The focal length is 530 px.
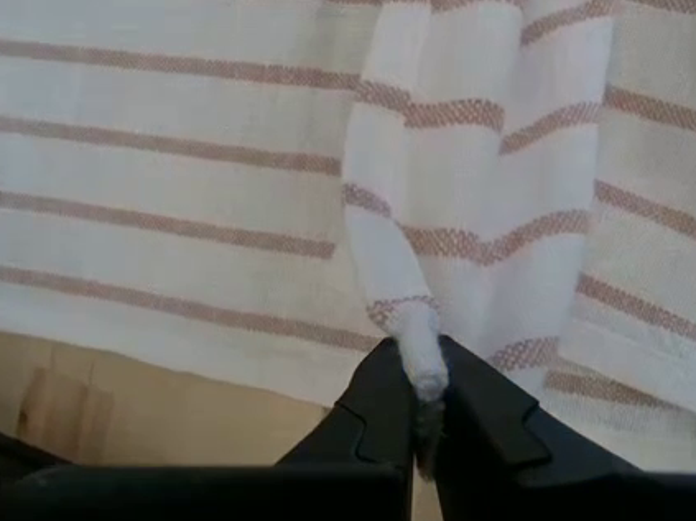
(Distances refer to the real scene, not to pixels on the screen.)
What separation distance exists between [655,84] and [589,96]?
0.088 feet

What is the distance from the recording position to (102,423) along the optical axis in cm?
23.0

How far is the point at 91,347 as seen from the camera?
0.230 metres

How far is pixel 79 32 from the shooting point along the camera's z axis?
0.224m

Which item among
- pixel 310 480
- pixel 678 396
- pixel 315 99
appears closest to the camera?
pixel 310 480

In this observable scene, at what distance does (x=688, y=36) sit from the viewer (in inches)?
6.37

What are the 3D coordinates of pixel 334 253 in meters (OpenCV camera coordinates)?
(-0.005, -0.002, 0.200)

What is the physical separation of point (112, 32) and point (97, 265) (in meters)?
0.097

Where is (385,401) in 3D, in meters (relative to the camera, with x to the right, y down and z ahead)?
(0.005, 0.020, 0.073)

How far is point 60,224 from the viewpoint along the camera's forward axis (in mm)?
228

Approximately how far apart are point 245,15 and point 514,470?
200mm

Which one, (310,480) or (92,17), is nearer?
(310,480)

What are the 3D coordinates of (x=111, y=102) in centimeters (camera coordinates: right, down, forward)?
(-9.8, -6.5, 22.1)

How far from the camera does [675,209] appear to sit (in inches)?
6.52

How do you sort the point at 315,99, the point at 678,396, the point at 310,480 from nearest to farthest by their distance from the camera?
the point at 310,480 < the point at 678,396 < the point at 315,99

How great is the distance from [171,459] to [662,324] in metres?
0.193

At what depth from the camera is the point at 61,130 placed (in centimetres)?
22.7

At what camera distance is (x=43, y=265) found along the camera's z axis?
0.232 meters

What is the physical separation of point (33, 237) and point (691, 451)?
0.266m

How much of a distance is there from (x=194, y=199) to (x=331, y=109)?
0.065 m

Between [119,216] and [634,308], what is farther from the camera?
[119,216]

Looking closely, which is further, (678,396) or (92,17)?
(92,17)

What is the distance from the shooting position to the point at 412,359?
90 mm
